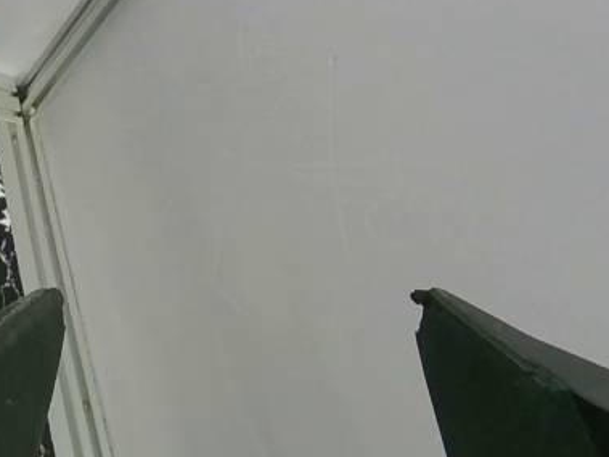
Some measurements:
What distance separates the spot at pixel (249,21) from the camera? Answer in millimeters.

530 mm

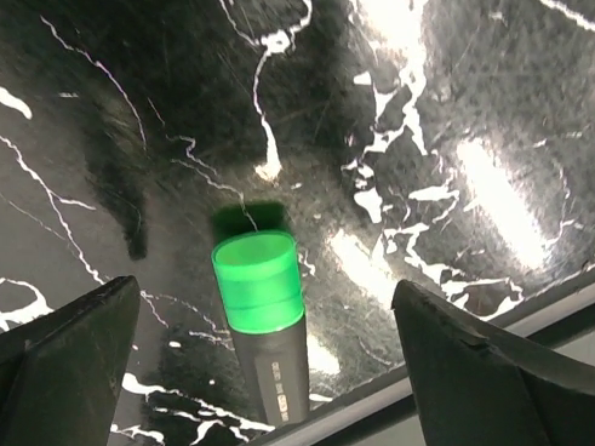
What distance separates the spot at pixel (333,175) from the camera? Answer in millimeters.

145 mm

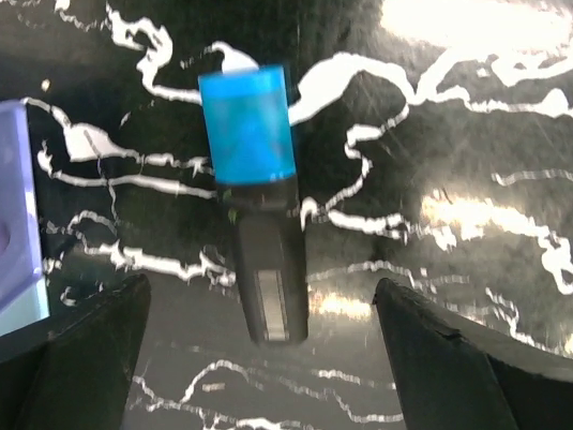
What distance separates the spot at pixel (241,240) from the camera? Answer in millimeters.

145 mm

